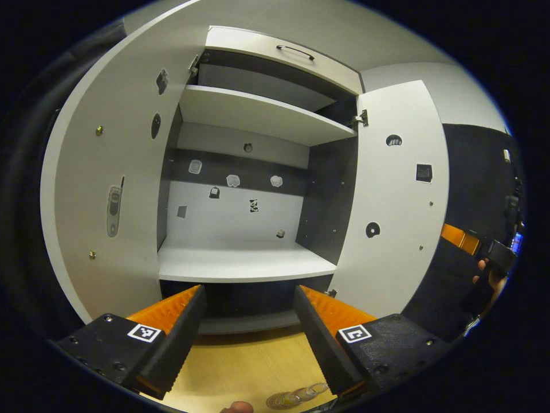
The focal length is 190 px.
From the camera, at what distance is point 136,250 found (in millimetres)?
152

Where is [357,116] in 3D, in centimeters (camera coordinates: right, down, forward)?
(23.9, -28.3, 42.2)

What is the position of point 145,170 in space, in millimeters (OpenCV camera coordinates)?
(-144, -47, 165)

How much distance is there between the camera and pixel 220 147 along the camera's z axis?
1.667 feet

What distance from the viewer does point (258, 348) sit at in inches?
15.01

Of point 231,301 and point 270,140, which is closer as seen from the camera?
point 231,301

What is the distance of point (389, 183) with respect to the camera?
0.344 meters

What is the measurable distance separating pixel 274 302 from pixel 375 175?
0.504 m

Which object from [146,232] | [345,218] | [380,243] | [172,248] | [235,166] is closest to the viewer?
[146,232]

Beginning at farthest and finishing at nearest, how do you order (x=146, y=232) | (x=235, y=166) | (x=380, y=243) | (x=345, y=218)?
(x=235, y=166) → (x=345, y=218) → (x=380, y=243) → (x=146, y=232)

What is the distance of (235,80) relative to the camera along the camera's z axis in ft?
1.391

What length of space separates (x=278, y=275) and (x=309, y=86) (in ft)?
1.930

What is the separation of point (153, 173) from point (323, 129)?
1.421ft

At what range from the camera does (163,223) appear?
1.355ft

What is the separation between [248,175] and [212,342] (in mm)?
599

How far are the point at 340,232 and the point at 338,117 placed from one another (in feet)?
1.322

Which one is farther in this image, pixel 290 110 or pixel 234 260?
pixel 234 260

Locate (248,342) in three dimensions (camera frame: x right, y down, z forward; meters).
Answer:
(-0.061, 0.461, 0.403)

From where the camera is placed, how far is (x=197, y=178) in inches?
19.34

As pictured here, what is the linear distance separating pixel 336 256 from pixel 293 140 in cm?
44.0

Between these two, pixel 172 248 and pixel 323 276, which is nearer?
pixel 172 248

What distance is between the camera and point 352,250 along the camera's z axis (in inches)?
16.26

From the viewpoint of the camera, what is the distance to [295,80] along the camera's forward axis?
1.331 feet
